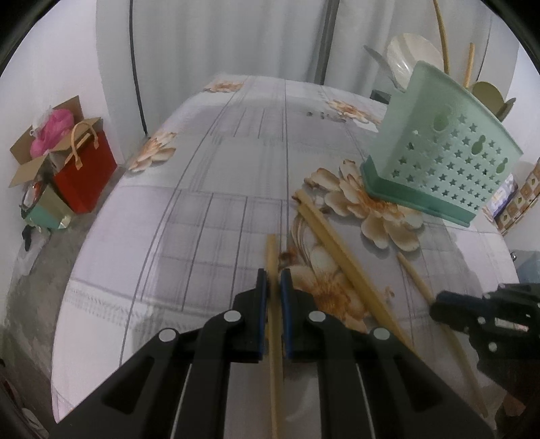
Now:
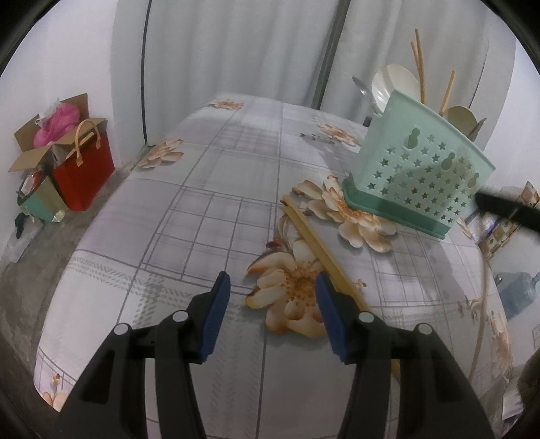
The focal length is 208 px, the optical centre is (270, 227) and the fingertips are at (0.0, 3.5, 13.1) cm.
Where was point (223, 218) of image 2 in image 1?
[226, 226]
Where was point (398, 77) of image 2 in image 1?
[417, 47]
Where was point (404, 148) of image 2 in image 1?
[433, 130]
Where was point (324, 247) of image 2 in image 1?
[347, 253]
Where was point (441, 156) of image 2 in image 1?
[472, 140]
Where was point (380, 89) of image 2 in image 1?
[398, 61]
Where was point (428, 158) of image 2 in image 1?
[458, 141]
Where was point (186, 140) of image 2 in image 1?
[179, 133]
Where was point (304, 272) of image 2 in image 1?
[326, 286]
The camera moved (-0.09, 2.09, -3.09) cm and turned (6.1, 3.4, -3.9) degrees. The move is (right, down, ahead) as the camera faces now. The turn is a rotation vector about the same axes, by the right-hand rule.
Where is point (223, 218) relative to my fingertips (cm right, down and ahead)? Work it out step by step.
Same point in image 1: (226, 226)
Lens distortion: small
With the camera's turn undone = (226, 226) rotated by (-6.1, -3.4, 3.9) degrees = (212, 245)
Parallax in y = 245 - 218 = 27 px
Pixels from centre = 245 - 227 = 18 px
Depth = (focal length * move down - pixels from centre * move ahead) / parallax = (208 * 2.09 - 18 * (-3.09)) / 27 = (434.72 - (-55.62)) / 27 = 490.34 / 27 = 18.2 cm
Right of the camera = (x - centre x) * depth / focal length = (223 - 270) * 18.2 / 208 = -4.1 cm
Down from the camera = (y - centre y) * depth / focal length = (218 - 227) * 18.2 / 208 = -0.8 cm
From the fingertips = (right, down, depth) - fingertips = (-4.1, -0.8, 18.2) - (0.0, 3.5, 13.1) = (-4.1, -4.3, 5.1) cm
Would closing now pinch that exact spot? no
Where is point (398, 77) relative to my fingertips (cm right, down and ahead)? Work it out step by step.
Same point in image 1: (417, 47)
Lens distortion: too large to triangulate
Depth: about 16.1 cm
Right of the camera: about 15.1 cm
Down from the camera: about -17.8 cm
From the fingertips = (right, down, depth) - fingertips = (15.1, -17.8, 16.1) - (0.0, 3.5, 13.1) = (15.1, -21.3, 3.0) cm
Would closing now pinch that exact spot? no
